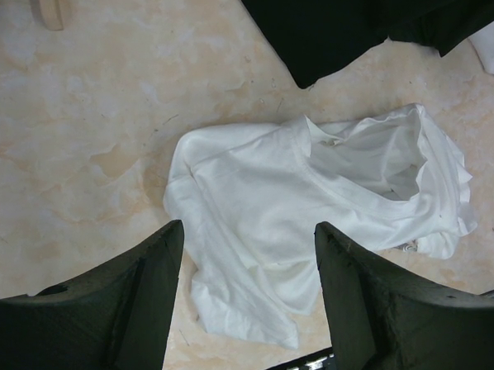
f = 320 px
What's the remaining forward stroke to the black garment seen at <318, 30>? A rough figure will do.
About 12 inches, forward only.
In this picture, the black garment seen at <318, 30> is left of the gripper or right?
Hmm, right.
